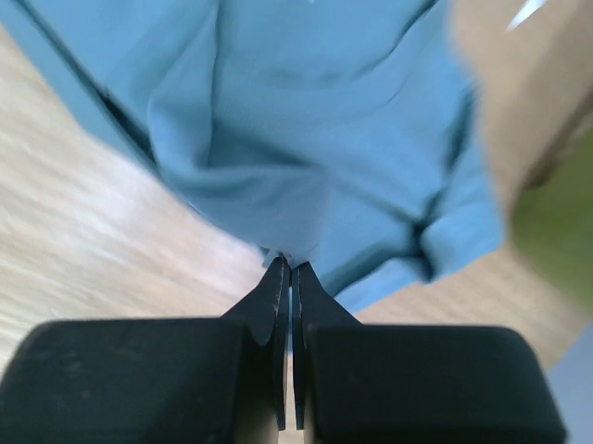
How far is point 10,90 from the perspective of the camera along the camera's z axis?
19.6 centimetres

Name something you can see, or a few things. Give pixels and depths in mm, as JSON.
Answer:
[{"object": "shirt", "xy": [306, 139], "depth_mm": 223}]

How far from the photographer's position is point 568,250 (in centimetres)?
25.8

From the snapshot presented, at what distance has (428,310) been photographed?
32.5cm

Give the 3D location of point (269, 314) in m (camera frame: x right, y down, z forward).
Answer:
(-0.007, 0.022, 0.085)

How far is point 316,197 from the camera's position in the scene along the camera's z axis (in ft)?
0.74

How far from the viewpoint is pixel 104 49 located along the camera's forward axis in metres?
0.18

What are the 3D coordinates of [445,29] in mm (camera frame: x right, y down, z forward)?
(96, -126, 235)

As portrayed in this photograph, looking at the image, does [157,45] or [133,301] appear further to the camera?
[133,301]

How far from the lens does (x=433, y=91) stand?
242 mm

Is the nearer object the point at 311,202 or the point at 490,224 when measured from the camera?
the point at 311,202

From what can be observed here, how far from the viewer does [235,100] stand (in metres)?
0.21

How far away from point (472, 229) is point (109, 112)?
24.4cm

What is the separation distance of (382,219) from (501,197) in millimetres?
129

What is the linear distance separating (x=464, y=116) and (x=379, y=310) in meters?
0.17

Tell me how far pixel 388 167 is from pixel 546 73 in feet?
0.53

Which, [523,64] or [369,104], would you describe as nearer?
[369,104]

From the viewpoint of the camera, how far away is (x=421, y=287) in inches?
12.37
